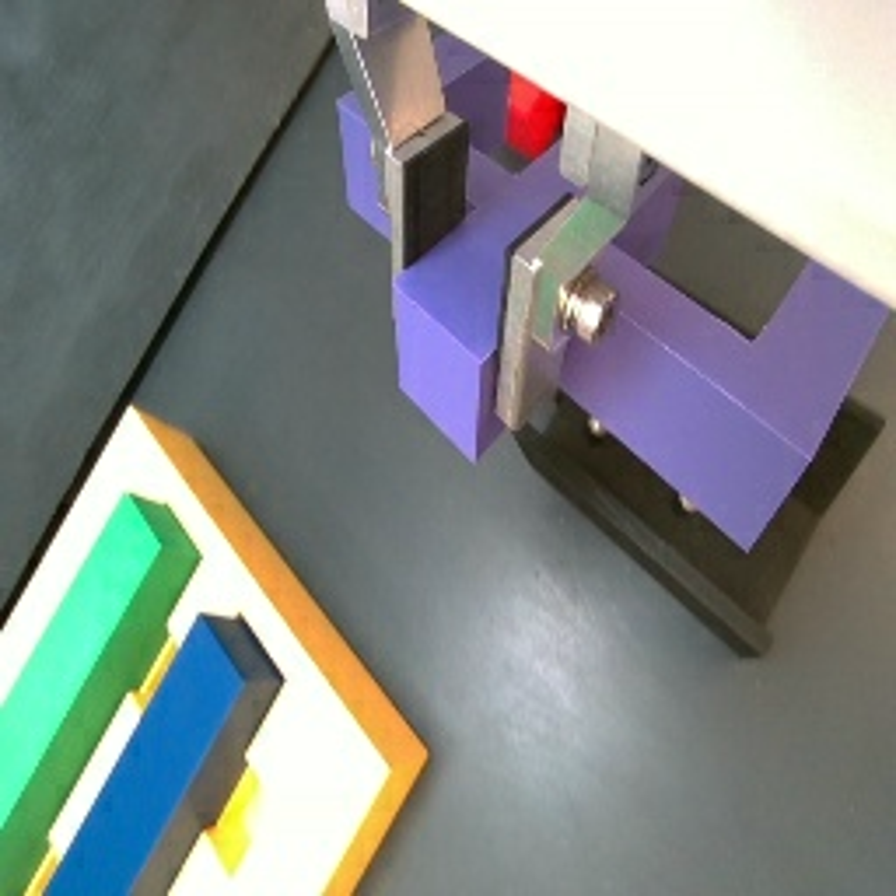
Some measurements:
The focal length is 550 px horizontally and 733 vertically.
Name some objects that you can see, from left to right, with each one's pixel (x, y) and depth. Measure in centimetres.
1. green block: [106, 631]; 26.6 cm
2. yellow block: [148, 687]; 29.8 cm
3. blue block: [183, 761]; 23.7 cm
4. yellow block: [232, 834]; 26.7 cm
5. red plastic part: [533, 117]; 31.0 cm
6. black plastic part: [733, 589]; 24.5 cm

